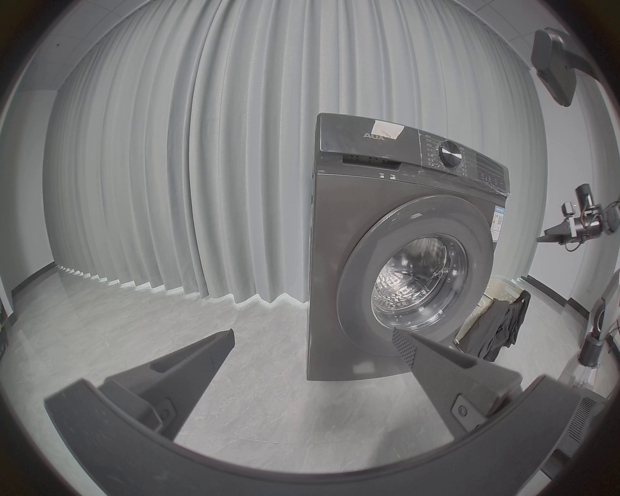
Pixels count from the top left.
Please tell me the depth of point 395,322 as seen from the camera.
Options: 460 millimeters | 312 millimeters | 678 millimeters | 999 millimeters
Answer: 460 millimeters
In this picture, how far from the camera is point 366,388?
Options: 247 millimeters | 520 millimeters
Answer: 520 millimeters
From this vantage point, how far off is the machine near 401,245?
Options: 584 millimeters | 344 millimeters
Answer: 344 millimeters
What's the camera's distance to point 363,168?
Options: 520 millimeters | 305 millimeters | 179 millimeters
Answer: 305 millimeters
